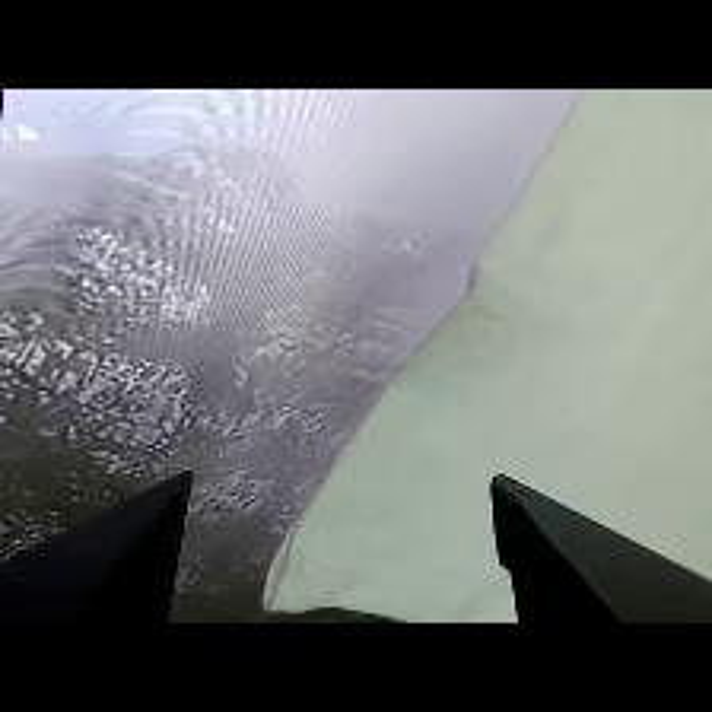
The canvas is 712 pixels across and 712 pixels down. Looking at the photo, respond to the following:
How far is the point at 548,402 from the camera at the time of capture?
36.8 centimetres

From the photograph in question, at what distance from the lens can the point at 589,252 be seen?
0.348 metres

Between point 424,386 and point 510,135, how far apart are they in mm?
111

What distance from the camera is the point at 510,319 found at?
341 millimetres

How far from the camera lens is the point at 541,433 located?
374 mm

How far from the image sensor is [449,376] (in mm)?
341

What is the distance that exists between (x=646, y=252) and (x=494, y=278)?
0.279ft

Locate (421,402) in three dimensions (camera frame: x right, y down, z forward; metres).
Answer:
(0.040, 0.014, 0.341)

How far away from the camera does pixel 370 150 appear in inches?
11.24

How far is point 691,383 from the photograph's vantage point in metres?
0.399

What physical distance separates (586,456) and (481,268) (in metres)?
0.126

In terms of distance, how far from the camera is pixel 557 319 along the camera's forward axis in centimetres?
35.2

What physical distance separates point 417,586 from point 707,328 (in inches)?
7.79

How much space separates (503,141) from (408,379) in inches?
4.19

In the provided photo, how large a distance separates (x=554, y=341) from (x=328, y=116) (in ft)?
0.505

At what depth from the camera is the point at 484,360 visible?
34.5 cm

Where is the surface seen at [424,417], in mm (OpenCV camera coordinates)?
(42, 22, 345)

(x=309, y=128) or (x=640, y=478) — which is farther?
(x=640, y=478)

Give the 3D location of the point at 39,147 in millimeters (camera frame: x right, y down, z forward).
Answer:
(-92, -71, 242)

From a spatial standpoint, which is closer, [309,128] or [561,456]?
[309,128]
